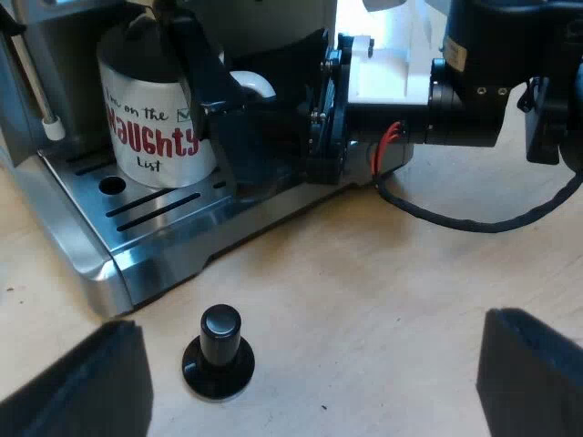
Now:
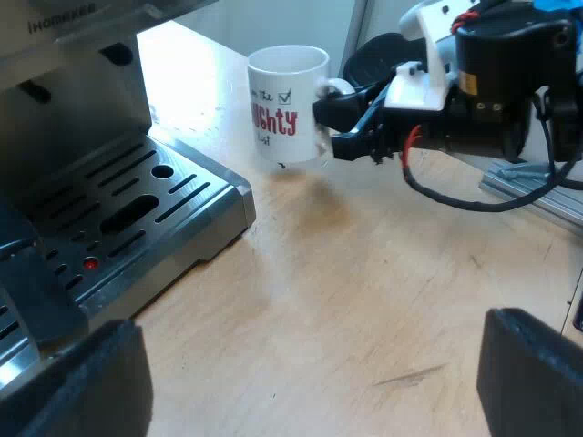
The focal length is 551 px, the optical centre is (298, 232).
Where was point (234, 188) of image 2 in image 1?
hidden
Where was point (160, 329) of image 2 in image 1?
[305, 236]
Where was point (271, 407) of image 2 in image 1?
[394, 329]
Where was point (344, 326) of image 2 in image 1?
[479, 277]
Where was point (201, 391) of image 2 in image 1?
[332, 298]
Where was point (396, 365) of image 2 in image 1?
hidden
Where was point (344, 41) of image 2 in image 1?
hidden
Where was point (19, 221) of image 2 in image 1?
[233, 86]
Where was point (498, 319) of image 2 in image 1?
on the gripper
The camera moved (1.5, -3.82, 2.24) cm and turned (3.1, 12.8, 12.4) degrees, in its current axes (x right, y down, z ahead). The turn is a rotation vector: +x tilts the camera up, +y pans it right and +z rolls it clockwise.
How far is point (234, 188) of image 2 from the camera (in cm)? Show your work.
Same point in image 1: hidden, so can't triangulate
Estimated depth ≈ 49.1 cm
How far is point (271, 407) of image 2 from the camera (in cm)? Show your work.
Same point in image 1: (394, 329)
Lens distortion: small
Without the rotation = (394, 329) rotated by (-3.1, -12.8, -12.4) degrees = (293, 348)
Disparity in y = 348 - 407 = -59 px
Pixels from centre = 348 - 232 = 116 px
Depth = (focal length × move down - pixels from centre × move ahead) / disparity = (551 × (-3.82) - 116 × 2.24) / (-59) = (-2104.82 - 259.84) / (-59) = -2364.66 / (-59) = 40.1 cm
